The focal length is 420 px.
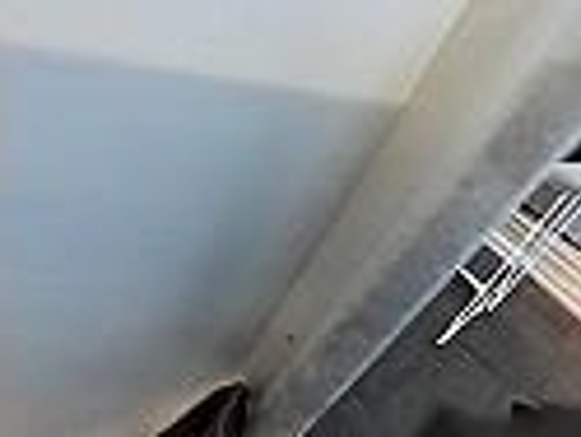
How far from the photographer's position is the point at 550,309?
84.89 inches

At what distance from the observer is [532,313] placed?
205.6 cm

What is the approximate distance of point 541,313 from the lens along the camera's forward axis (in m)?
2.092

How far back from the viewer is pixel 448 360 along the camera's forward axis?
5.163 ft

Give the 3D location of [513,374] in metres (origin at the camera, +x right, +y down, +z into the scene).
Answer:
(0.909, 0.635, 1.650)

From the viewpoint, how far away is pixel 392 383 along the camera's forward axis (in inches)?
54.58

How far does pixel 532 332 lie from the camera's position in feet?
6.334

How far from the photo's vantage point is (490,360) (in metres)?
1.662

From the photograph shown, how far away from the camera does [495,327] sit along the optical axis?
6.061 ft

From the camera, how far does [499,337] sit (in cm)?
181.1

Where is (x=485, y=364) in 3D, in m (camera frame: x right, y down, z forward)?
(0.785, 0.589, 1.633)
